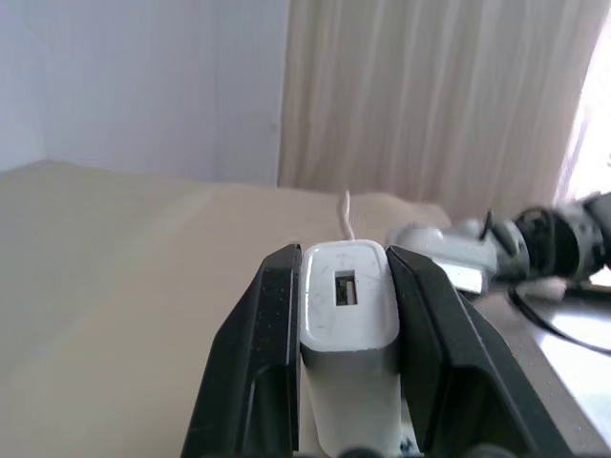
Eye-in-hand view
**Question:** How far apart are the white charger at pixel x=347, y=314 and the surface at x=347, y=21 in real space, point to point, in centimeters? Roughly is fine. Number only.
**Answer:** 138

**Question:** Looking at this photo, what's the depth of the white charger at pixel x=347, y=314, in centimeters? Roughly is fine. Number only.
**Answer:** 8

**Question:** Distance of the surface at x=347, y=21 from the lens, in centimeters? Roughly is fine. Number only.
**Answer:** 125

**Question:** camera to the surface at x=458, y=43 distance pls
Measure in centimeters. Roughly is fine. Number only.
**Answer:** 122

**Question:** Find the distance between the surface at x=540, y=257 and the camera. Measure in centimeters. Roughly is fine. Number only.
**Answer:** 30

